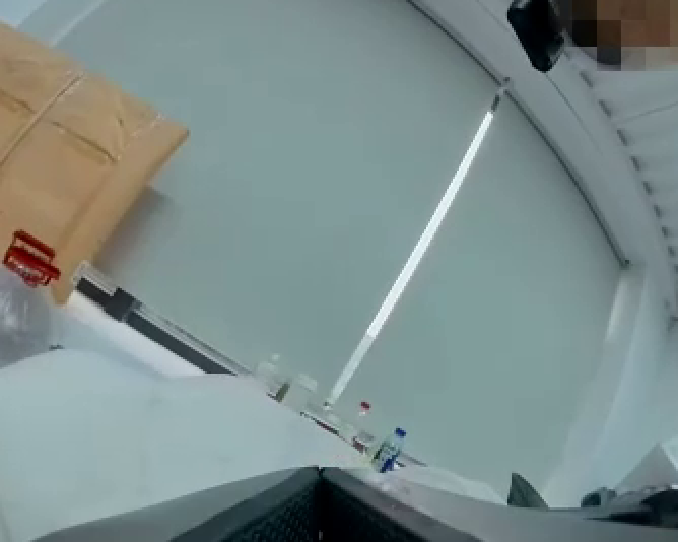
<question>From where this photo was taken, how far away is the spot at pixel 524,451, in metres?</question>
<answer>1.604 metres.</answer>
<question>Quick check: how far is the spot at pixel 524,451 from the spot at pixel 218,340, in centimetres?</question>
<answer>195.7 centimetres.</answer>
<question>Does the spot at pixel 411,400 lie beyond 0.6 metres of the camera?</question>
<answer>Yes.</answer>
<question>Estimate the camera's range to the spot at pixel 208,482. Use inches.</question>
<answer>14.3 inches.</answer>
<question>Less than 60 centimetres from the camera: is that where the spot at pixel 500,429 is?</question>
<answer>No.</answer>
